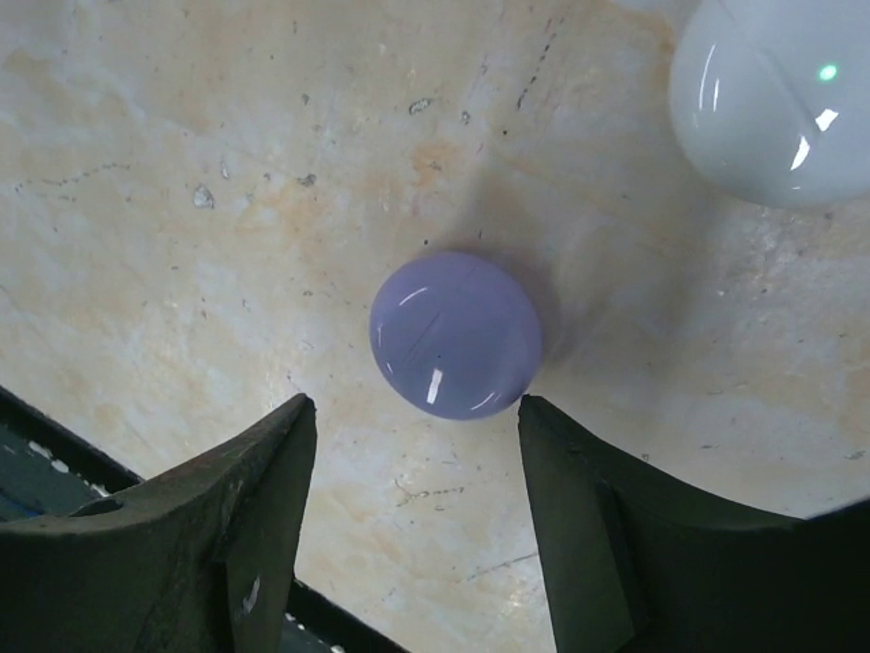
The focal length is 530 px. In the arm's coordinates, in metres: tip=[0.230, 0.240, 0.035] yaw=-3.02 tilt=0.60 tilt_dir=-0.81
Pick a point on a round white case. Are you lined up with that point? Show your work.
Round white case: pixel (775, 102)
Going straight down, the gripper lands at: (423, 401)
Gap right in the image ~ 0.069 m
Gap up in the image ~ 0.079 m
Image right, in the arm's axes = (cos(yaw), sin(yaw)) = (cos(-3.02), sin(-3.02)) = (-0.993, -0.121)
Image up, in the arm's axes = (-sin(yaw), cos(yaw)) = (0.121, -0.993)
Move = gap right * image right + gap up * image up = 0.069 * (-0.993, -0.121) + 0.079 * (0.121, -0.993) = (-0.059, -0.087) m
New position = tip + move = (0.230, 0.240) + (-0.059, -0.087) = (0.171, 0.153) m
Length of the move = sqrt((-0.059)**2 + (-0.087)**2) = 0.105 m
Lined up (within 0.02 m)? 0.105 >= 0.02, so no
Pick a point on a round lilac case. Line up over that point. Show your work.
Round lilac case: pixel (456, 335)
Going straight down, the gripper lands at: (423, 401)
Gap right in the image ~ 0.009 m
Gap up in the image ~ 0.021 m
Image right, in the arm's axes = (cos(yaw), sin(yaw)) = (cos(-3.02), sin(-3.02)) = (-0.993, -0.121)
Image up, in the arm's axes = (-sin(yaw), cos(yaw)) = (0.121, -0.993)
Move = gap right * image right + gap up * image up = 0.009 * (-0.993, -0.121) + 0.021 * (0.121, -0.993) = (-0.006, -0.022) m
New position = tip + move = (0.230, 0.240) + (-0.006, -0.022) = (0.224, 0.218) m
Length of the move = sqrt((-0.006)**2 + (-0.022)**2) = 0.023 m
Lined up to begin with (within 0.02 m)? 0.023 >= 0.02, so no
